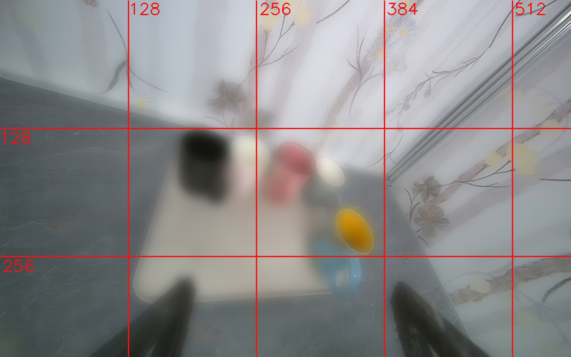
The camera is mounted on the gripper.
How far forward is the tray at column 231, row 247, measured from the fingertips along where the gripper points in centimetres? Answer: 21.4
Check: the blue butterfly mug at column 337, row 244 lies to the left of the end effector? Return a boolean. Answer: False
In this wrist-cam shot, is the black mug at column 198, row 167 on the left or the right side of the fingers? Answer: left
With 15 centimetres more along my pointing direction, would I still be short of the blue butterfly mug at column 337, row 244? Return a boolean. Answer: True
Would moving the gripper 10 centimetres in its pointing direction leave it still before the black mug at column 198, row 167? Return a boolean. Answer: True
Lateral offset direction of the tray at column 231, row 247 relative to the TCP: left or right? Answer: left
